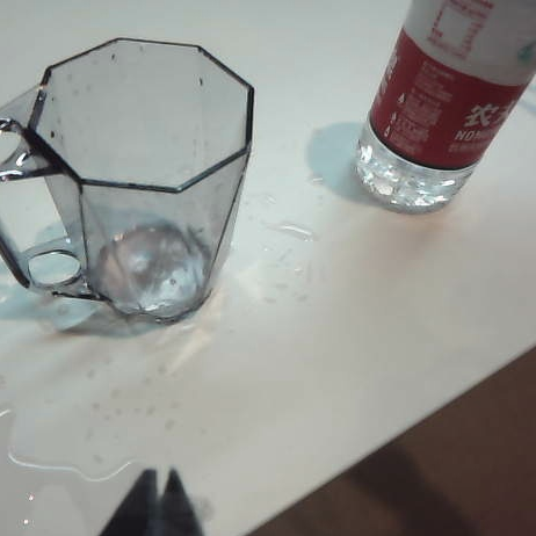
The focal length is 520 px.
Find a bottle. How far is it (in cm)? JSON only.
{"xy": [465, 57], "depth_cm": 22.5}
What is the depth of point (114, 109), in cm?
21.9
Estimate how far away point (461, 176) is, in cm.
28.3
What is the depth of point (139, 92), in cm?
21.7
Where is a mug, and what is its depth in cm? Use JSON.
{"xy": [134, 128], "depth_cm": 23.0}
